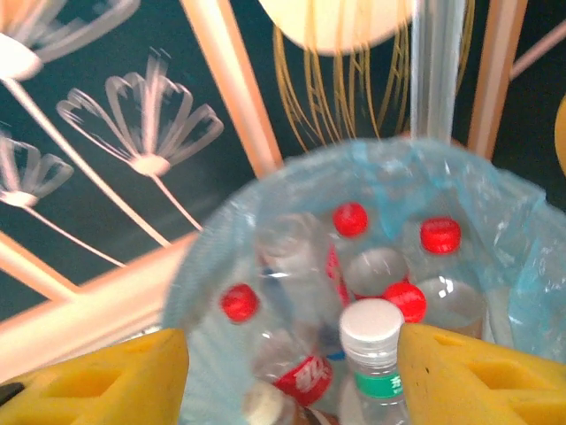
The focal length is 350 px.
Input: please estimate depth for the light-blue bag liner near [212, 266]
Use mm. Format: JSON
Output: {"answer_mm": 277}
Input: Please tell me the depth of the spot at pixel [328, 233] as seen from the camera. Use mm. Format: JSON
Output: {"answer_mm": 328}
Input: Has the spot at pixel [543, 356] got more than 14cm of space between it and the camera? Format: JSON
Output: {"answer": true}
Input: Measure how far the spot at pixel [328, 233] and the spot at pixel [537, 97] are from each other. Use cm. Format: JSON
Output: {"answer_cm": 26.6}
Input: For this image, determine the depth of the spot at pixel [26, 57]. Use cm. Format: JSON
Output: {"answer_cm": 31.6}
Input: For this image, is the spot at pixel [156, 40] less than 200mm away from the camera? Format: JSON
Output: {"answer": false}
